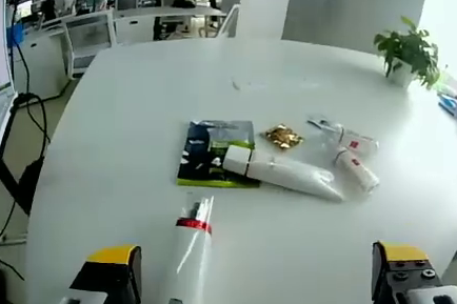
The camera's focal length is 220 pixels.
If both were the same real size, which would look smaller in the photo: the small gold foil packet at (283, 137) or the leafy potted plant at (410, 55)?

the leafy potted plant

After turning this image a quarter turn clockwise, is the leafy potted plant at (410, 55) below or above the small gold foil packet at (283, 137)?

below

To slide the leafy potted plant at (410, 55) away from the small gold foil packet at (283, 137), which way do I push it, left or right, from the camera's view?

right

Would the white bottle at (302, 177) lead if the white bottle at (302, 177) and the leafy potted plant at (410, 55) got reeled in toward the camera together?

yes

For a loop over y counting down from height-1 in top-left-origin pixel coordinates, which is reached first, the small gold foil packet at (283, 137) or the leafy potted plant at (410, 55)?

the small gold foil packet

